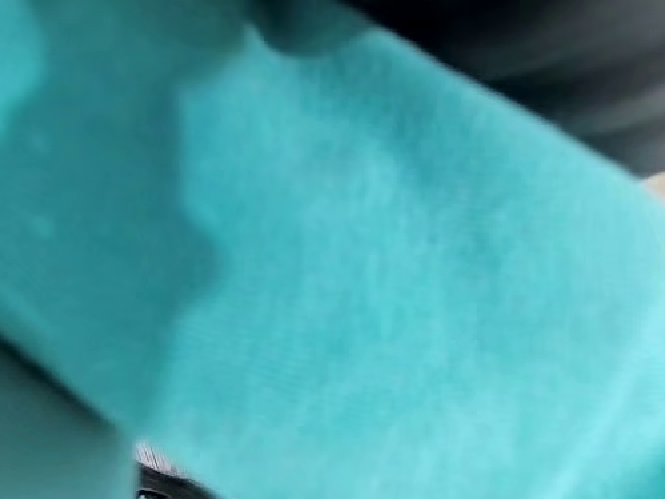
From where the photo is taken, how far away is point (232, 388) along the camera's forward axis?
57 millimetres

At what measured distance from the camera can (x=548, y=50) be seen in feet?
0.217

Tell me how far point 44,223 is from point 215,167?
0.025 meters

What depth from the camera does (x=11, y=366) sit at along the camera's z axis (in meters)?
0.056

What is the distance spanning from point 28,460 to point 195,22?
6.4 cm

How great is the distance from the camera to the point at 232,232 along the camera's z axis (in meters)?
0.057

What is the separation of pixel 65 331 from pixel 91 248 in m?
0.012

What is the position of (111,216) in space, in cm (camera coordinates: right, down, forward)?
(-3.1, -0.5, 5.6)

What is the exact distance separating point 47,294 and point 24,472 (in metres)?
0.024

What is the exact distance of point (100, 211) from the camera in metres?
0.056

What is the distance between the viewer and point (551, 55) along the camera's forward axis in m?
0.067

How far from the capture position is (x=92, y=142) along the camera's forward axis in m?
0.056

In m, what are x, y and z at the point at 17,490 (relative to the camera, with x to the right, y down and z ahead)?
(-0.042, 0.032, 0.053)

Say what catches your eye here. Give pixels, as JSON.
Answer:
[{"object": "teal cloth", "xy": [413, 287]}]

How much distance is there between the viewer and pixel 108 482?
0.059m
